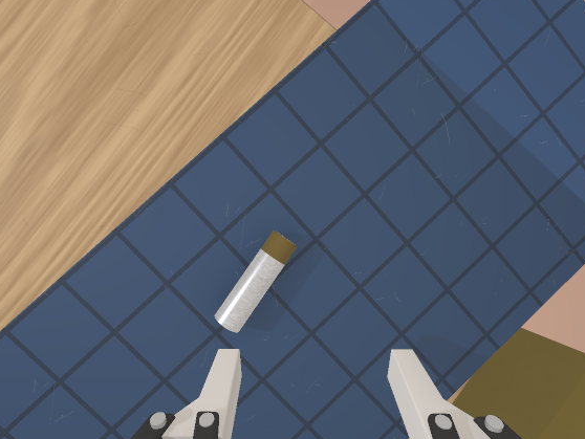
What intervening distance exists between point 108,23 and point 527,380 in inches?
28.75

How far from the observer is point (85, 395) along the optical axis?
0.193 meters

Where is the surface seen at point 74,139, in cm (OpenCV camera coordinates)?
(-13.5, -4.9, 19.5)

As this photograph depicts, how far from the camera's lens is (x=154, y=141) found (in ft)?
0.660

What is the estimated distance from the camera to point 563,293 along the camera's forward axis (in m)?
1.257

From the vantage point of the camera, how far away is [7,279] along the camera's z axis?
18.9cm

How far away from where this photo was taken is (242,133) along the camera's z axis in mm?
206

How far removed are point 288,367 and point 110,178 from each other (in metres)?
0.168

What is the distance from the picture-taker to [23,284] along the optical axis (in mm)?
190

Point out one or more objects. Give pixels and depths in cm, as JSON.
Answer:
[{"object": "battery", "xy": [255, 282], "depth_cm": 18.9}]

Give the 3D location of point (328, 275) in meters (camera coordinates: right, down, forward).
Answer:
(0.024, 0.037, 0.214)

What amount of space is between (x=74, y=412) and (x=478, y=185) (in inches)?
12.02

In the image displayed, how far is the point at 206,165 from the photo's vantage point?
0.665ft

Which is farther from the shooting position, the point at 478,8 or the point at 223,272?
the point at 478,8

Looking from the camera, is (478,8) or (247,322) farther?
(478,8)

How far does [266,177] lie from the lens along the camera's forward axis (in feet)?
0.683

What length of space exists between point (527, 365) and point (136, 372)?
64.3 centimetres
